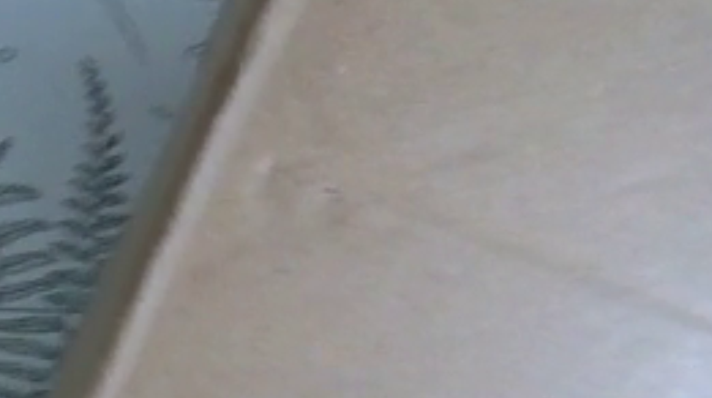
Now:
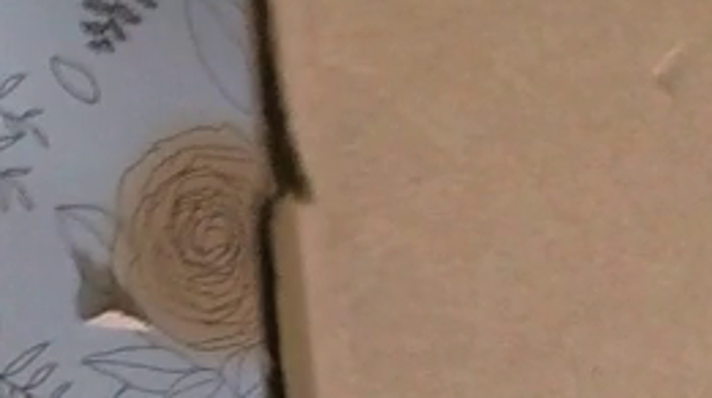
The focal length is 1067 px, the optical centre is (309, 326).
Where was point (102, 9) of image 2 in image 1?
out of view
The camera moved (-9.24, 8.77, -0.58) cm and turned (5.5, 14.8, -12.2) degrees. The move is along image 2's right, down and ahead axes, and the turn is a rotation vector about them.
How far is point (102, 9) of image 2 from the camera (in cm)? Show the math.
Same point in image 1: out of view, so can't triangulate
Depth ≈ 17.3 cm
